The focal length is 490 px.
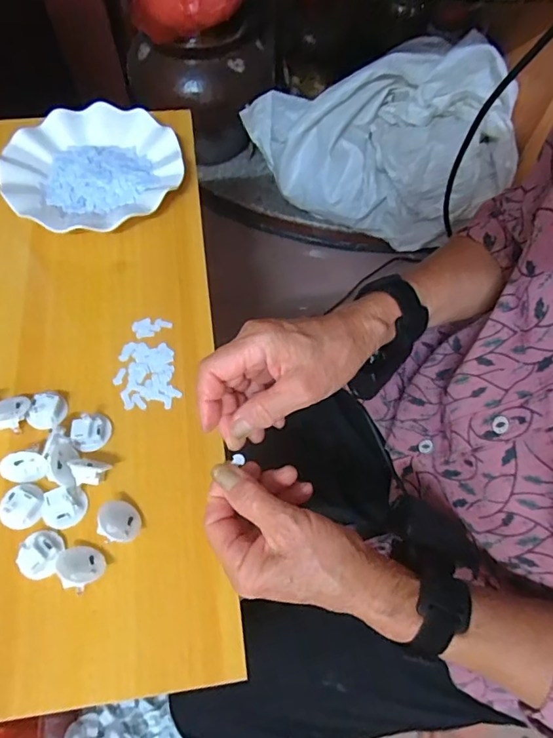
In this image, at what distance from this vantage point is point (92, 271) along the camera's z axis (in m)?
0.48

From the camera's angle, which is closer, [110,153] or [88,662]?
[88,662]

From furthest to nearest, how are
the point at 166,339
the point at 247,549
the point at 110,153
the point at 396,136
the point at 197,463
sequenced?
the point at 396,136, the point at 110,153, the point at 166,339, the point at 197,463, the point at 247,549

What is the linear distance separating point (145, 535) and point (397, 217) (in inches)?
32.47

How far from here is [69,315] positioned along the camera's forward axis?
0.46m

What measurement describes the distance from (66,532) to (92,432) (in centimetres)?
7.7

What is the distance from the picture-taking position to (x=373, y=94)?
0.95 meters

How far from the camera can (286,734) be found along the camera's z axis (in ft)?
1.49

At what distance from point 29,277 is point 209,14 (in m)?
0.69

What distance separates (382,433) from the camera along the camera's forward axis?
0.47 meters

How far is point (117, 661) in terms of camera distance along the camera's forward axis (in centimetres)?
33.3

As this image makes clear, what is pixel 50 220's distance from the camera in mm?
485

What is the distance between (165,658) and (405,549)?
18.5 centimetres

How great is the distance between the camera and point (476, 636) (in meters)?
0.30

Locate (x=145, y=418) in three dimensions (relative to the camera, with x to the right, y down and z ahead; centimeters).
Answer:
(-11.1, 4.2, 41.3)

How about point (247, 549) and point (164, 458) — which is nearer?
point (247, 549)

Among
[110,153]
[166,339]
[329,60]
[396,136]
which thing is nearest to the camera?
[166,339]

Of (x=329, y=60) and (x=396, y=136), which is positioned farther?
(x=329, y=60)

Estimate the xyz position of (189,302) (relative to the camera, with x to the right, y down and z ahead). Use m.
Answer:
(-0.084, -0.064, 0.468)

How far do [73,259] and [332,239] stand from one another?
0.76m

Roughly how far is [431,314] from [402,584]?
20.3 cm

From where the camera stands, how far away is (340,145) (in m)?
0.97

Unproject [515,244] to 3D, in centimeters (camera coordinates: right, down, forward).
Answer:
(19.6, -10.2, 40.0)
